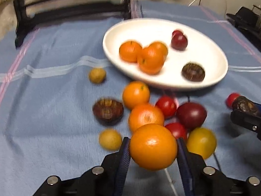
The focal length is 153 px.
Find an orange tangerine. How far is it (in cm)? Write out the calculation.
Position in the image: (152, 147)
Edge pixels: (129, 147), (177, 147)
Apparent size = 177 − 129 = 48 px
Real size ≈ 3.4 cm
Distance = focal length × real size / apparent size = 153 × 3.4 / 48 = 10.8 cm
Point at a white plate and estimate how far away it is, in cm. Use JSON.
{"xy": [209, 57], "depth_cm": 32.4}
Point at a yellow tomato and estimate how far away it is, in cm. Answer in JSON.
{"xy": [202, 142], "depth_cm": 16.5}
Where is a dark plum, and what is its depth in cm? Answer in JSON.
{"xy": [191, 114], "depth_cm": 18.6}
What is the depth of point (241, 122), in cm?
16.1
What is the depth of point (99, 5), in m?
0.358
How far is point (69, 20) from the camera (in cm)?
37.9
